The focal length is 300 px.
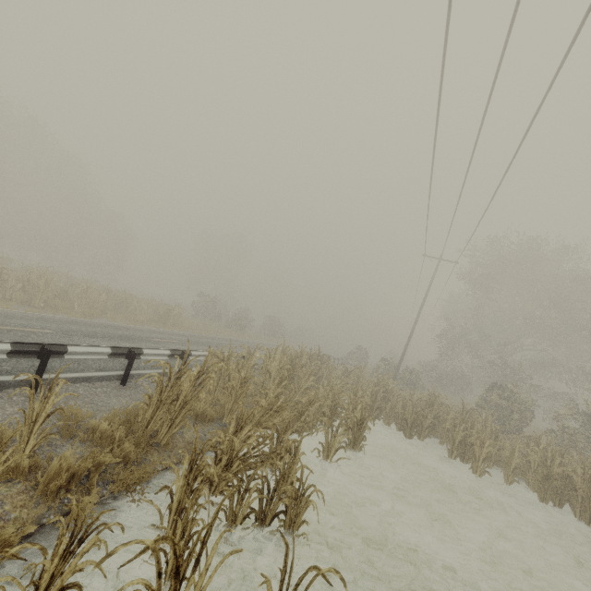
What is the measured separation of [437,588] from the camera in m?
4.96

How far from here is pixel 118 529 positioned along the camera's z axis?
388 cm

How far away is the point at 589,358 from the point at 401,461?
22747mm

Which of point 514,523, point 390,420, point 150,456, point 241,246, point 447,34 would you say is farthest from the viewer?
point 241,246

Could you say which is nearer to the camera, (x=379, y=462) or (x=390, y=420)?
(x=379, y=462)

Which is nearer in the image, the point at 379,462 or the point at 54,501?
the point at 54,501

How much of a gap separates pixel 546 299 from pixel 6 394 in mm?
32507

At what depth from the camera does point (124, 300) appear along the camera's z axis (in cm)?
2127

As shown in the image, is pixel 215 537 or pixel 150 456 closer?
pixel 215 537

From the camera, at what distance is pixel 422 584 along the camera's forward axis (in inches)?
195

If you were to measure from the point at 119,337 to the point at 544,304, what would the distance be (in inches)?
1201

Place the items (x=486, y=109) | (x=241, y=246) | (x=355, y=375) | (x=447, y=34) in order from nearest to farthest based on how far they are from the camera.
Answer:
(x=447, y=34) → (x=486, y=109) → (x=355, y=375) → (x=241, y=246)

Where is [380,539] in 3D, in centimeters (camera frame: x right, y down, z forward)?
(168, 480, 581)

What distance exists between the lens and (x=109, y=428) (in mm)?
4770

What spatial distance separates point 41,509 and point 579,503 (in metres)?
12.8

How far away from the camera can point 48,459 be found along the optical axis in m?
3.97

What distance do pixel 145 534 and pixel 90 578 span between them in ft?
2.59

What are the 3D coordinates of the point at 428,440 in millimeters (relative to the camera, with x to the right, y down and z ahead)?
(5789, 6270, 12820)

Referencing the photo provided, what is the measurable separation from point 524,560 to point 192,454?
7927mm

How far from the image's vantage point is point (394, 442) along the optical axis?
11.7 meters

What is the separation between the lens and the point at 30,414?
151 inches
